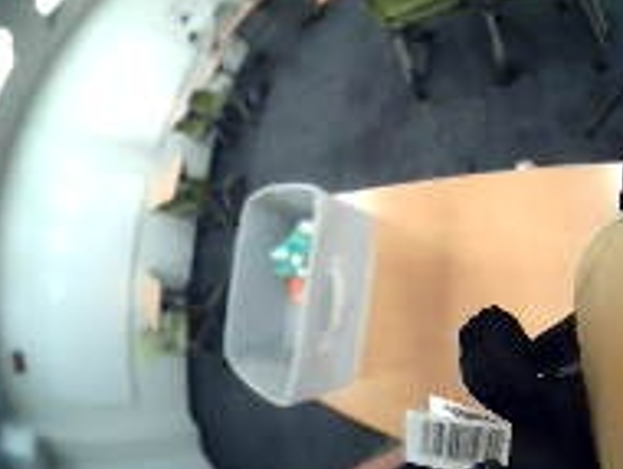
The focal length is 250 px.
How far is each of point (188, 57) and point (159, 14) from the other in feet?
2.658

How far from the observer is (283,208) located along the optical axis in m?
0.549

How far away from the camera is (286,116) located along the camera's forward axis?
2.026 m

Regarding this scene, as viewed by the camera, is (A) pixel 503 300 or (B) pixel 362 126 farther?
(B) pixel 362 126

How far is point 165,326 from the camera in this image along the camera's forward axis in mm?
2246

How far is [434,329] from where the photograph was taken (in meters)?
0.356

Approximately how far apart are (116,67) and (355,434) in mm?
3861

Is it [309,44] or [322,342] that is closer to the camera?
[322,342]

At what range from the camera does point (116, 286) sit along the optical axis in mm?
2101

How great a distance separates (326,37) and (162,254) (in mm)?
2703

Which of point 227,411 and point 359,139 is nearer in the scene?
point 359,139

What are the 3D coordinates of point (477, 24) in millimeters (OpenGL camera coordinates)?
(953, 1195, -974)

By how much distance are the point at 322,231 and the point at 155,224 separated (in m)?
2.629

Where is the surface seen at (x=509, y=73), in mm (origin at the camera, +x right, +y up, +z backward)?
(950, 752, -850)

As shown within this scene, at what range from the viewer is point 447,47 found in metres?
1.103

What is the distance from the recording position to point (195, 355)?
237.4cm

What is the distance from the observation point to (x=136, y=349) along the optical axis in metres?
2.102

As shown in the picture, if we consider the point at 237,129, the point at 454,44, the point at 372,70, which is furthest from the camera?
the point at 237,129

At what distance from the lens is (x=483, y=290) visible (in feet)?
1.028

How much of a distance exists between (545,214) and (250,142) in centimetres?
242.2

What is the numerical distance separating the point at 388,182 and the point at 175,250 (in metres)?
2.314

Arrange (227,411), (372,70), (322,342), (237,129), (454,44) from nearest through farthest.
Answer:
(322,342), (454,44), (372,70), (227,411), (237,129)

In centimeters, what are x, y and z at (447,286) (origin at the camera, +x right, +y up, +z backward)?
(20.4, -8.3, -35.2)
